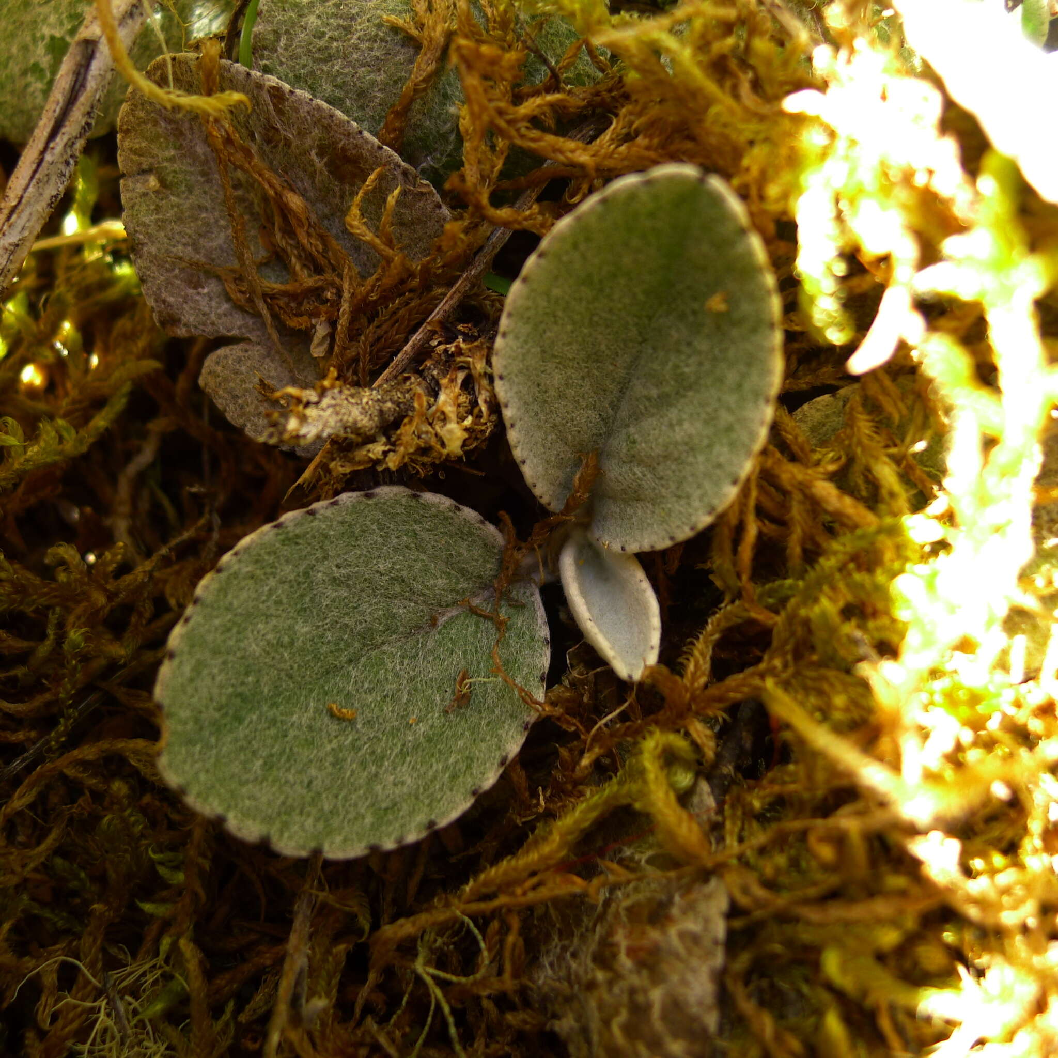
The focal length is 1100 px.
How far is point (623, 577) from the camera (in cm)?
9.1
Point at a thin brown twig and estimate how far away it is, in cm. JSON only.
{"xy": [477, 266], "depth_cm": 9.4}
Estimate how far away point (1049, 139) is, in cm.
7.8
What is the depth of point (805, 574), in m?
0.087
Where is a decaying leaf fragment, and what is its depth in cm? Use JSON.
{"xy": [258, 217], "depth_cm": 9.7}
